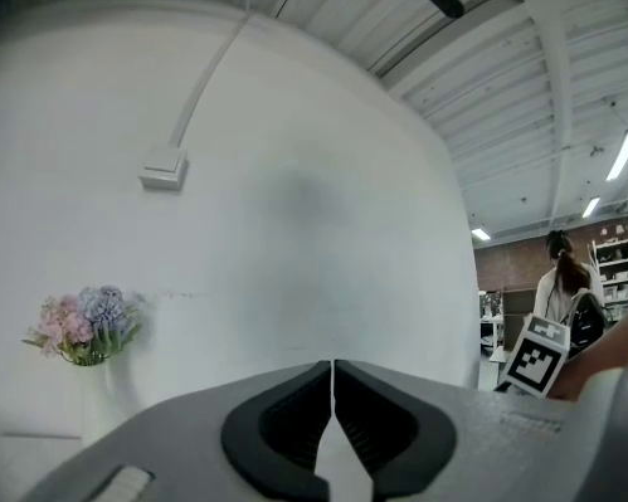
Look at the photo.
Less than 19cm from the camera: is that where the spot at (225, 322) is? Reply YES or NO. NO
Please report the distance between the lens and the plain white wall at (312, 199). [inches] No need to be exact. 22in
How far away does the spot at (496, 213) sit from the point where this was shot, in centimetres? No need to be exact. 318cm
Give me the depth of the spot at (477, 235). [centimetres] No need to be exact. 414cm
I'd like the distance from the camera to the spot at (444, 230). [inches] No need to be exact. 41in
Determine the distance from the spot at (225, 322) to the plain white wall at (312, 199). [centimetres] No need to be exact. 40cm
